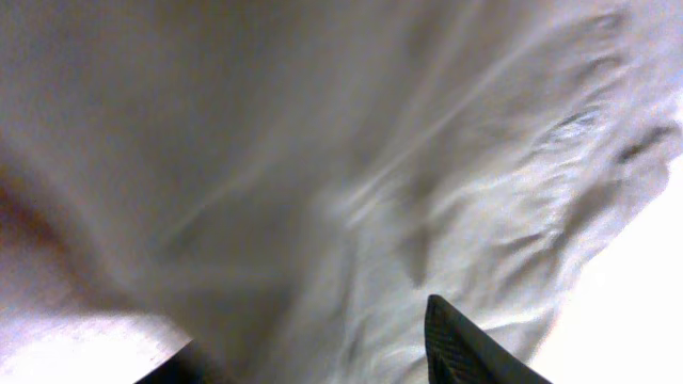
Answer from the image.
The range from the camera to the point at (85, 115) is 6.1 centimeters.
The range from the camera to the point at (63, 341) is 7.2 centimeters.
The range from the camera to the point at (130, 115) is 6.5 centimeters.
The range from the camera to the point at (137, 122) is 6.6 centimeters.
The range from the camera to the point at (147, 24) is 6.1 centimeters.
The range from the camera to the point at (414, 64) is 10.3 centimeters.
